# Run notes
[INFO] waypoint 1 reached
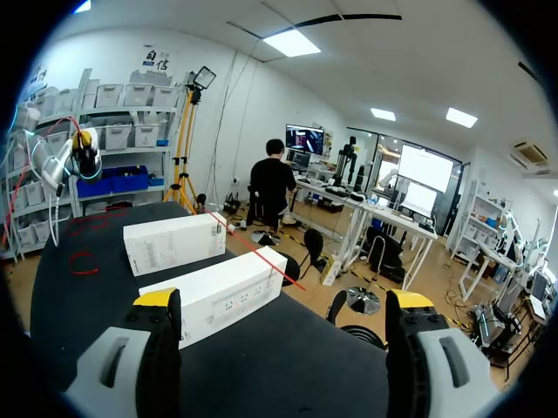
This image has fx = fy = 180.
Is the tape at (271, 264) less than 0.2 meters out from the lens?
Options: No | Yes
No
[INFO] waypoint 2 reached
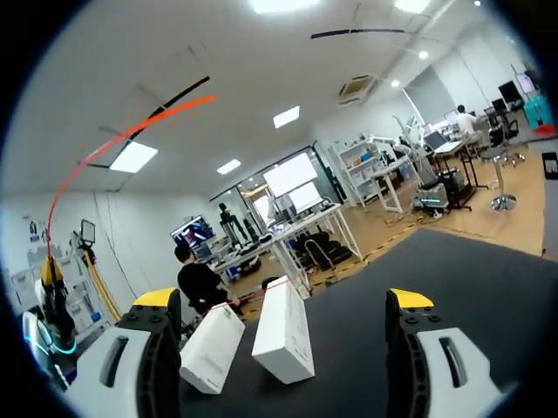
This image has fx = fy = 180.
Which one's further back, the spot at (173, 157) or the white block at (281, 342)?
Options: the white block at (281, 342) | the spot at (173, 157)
the spot at (173, 157)
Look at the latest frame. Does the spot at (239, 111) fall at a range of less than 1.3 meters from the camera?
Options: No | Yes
No
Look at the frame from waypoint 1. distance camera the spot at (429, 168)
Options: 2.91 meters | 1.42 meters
1.42 meters
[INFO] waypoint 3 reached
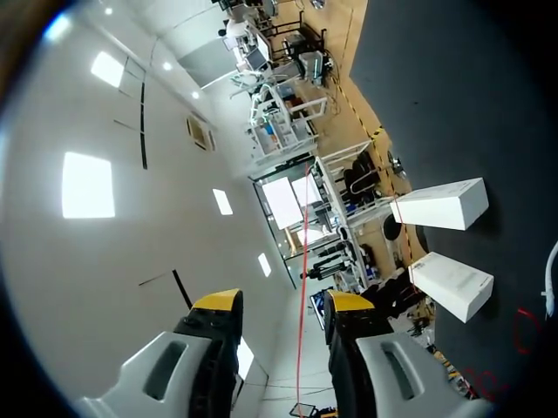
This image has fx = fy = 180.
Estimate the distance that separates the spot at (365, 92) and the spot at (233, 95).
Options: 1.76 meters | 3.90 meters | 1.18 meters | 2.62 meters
2.62 meters
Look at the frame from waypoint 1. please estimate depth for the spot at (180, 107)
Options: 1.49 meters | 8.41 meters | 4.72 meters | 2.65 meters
1.49 meters
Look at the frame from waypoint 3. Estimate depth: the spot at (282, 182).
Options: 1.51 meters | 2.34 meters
2.34 meters
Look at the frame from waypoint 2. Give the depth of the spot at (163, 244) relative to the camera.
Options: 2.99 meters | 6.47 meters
2.99 meters
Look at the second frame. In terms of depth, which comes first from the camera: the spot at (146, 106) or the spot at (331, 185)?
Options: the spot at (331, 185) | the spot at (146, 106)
the spot at (146, 106)
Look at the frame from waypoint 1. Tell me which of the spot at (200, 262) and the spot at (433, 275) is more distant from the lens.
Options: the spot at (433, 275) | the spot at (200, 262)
the spot at (433, 275)
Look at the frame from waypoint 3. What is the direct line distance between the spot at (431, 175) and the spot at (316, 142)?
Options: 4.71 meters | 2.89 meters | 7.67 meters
4.71 meters
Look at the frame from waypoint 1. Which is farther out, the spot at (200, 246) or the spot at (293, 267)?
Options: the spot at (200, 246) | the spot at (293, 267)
the spot at (293, 267)
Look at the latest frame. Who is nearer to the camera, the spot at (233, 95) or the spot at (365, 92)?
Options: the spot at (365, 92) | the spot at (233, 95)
the spot at (365, 92)
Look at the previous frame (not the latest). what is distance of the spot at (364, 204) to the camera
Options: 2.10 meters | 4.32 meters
4.32 meters
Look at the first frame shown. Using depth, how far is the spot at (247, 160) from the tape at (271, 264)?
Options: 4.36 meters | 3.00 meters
3.00 meters
